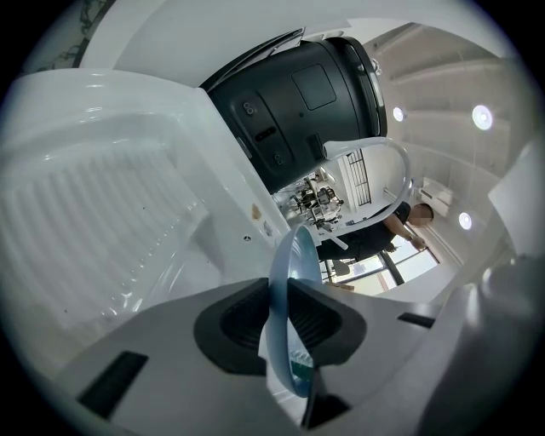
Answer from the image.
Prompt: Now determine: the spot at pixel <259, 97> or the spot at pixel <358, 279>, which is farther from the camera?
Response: spot at pixel <358, 279>

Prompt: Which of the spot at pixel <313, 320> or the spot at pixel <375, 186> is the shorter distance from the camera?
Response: spot at pixel <313, 320>

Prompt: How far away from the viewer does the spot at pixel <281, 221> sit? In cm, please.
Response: 37.7

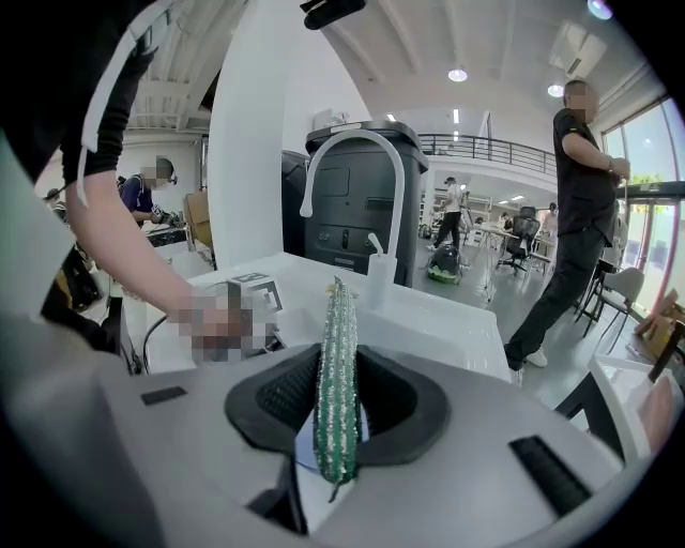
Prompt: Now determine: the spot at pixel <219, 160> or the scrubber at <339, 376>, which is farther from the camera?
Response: spot at pixel <219, 160>

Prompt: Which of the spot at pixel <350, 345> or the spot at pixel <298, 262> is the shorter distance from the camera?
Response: spot at pixel <350, 345>

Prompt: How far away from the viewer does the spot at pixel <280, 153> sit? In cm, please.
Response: 53.8

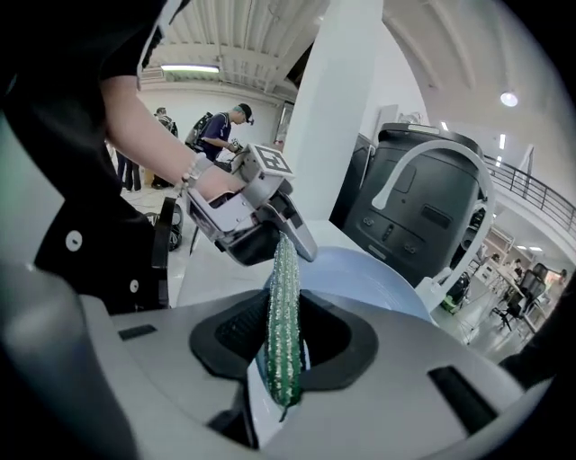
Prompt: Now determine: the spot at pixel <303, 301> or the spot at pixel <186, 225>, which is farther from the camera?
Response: spot at pixel <186, 225>

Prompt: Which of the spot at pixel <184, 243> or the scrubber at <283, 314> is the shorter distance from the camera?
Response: scrubber at <283, 314>

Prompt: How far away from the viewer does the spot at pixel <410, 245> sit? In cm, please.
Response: 43.8

